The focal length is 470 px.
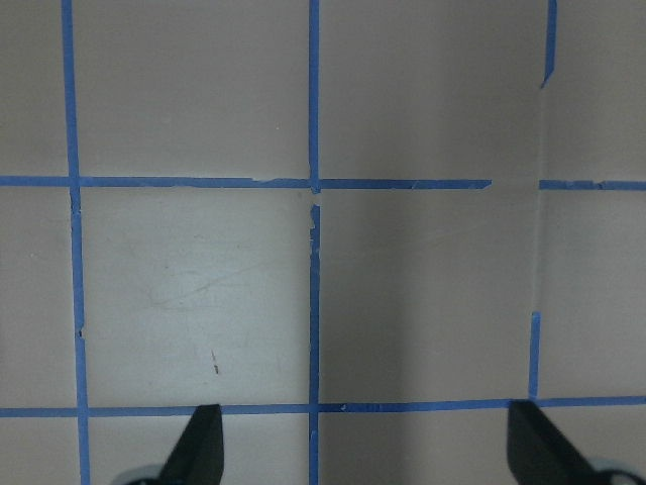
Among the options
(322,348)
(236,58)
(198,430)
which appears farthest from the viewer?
(322,348)

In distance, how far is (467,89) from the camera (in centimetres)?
48.2

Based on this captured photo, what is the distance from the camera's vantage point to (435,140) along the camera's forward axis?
48.5 cm

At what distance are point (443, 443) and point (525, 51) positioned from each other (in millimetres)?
428

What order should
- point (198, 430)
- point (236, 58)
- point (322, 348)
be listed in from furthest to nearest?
1. point (322, 348)
2. point (236, 58)
3. point (198, 430)

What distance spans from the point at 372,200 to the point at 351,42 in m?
0.160

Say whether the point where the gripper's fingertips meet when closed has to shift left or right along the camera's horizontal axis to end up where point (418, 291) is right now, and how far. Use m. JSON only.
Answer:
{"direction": "right", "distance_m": 0.085}

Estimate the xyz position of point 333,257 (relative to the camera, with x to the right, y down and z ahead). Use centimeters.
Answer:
(0.6, 1.6, 49.0)

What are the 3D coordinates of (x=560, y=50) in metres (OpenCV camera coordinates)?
(0.242, -0.199, 0.483)

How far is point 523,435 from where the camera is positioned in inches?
5.25

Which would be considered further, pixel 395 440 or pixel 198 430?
pixel 395 440

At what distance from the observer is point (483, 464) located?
521 mm

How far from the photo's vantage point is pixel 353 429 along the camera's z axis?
508 mm

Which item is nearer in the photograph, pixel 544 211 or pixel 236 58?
pixel 236 58

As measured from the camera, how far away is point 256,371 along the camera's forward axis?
497 mm

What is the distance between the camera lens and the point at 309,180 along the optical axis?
481 millimetres

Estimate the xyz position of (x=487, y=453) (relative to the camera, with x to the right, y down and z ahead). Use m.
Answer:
(0.178, 0.236, 0.520)

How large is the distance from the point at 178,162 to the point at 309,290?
0.615 feet

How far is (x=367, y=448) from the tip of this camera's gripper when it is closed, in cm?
39.0

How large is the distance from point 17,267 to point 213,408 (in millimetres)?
433

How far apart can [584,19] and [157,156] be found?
46.1cm

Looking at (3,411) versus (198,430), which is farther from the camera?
(3,411)

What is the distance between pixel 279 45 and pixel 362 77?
0.294 feet

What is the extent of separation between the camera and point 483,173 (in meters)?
0.491

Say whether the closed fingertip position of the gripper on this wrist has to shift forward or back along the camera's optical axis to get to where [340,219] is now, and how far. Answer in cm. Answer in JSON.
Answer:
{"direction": "forward", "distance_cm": 32.6}

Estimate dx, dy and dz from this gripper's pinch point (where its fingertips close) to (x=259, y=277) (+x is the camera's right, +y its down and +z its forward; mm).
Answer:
(-82, -21, 327)

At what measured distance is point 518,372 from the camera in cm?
51.3
